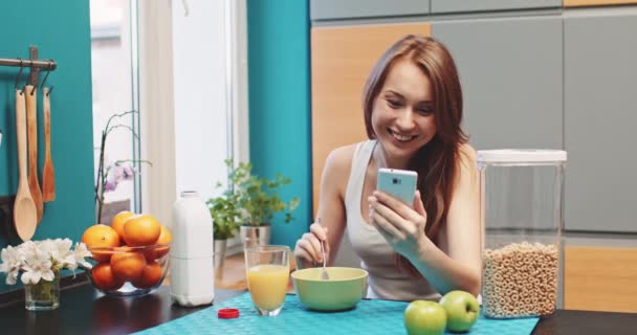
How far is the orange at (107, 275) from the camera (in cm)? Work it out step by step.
Endpoints: (96, 264), (115, 290)
Physical size ≈ 6.7 cm
Apparent size = √((115 - 96)² + (290 - 264)²) = 32 px
Focal length ≈ 830 px
Depth = focal length · physical size / apparent size = 830 · 6.7 / 32 = 173.8 cm
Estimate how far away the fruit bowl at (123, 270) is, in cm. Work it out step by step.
Endpoints: (87, 271), (168, 267)
Physical size ≈ 17.3 cm
Apparent size = √((168 - 87)² + (271 - 267)²) = 81 px
Depth = focal length · physical size / apparent size = 830 · 17.3 / 81 = 177.3 cm
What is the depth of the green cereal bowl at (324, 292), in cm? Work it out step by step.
Endpoints: (294, 288), (366, 288)
Physical size ≈ 14.0 cm
Apparent size = 366 - 294 = 72 px
Depth = focal length · physical size / apparent size = 830 · 14.0 / 72 = 161.4 cm
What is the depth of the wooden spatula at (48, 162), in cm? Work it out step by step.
Endpoints: (48, 87), (48, 201)
Physical size ≈ 26.0 cm
Apparent size = 201 - 87 = 114 px
Depth = focal length · physical size / apparent size = 830 · 26.0 / 114 = 189.3 cm
